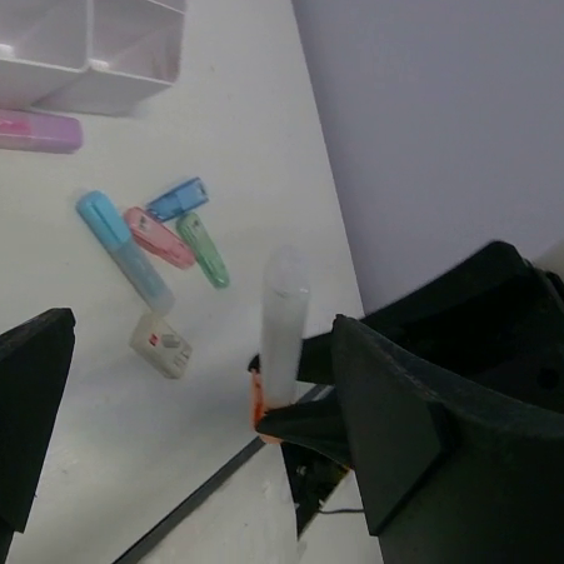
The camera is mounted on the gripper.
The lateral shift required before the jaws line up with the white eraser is 2 in left.
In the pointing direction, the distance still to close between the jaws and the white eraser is 5 in.
